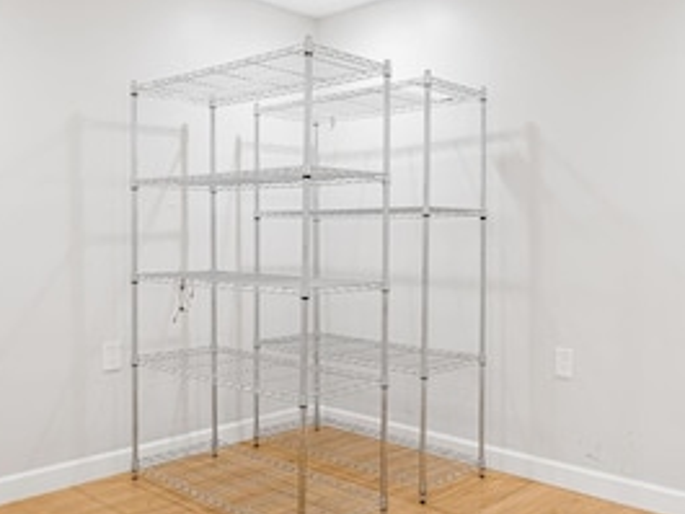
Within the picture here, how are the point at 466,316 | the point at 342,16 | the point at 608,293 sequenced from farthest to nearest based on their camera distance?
the point at 342,16, the point at 466,316, the point at 608,293

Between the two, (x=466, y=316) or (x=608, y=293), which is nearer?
(x=608, y=293)

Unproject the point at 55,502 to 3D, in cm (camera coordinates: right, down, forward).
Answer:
(-117, 102, 309)

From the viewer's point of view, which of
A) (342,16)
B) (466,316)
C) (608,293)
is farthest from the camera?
(342,16)

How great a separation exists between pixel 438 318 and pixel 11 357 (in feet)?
6.29

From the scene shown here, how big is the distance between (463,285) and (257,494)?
135cm

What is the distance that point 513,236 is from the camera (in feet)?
10.6

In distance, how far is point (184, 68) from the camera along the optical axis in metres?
3.61

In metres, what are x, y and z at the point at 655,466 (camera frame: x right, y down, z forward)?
(1.29, 0.85, 2.76)

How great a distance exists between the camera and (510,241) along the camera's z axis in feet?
10.6

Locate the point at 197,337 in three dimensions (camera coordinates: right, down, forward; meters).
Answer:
(-0.71, 0.40, 3.68)

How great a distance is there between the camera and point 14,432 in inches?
123

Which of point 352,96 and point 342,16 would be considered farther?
point 342,16

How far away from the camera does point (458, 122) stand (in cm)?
344

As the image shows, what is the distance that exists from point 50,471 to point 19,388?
39 centimetres

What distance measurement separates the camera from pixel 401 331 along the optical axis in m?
3.70

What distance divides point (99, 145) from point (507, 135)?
189 centimetres

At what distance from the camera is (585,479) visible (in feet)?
9.72

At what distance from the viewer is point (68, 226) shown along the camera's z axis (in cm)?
324

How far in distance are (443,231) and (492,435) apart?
40.6 inches

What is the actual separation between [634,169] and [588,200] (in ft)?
0.79

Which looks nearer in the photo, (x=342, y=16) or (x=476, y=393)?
(x=476, y=393)

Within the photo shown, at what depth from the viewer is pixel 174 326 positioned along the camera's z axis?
3.60m
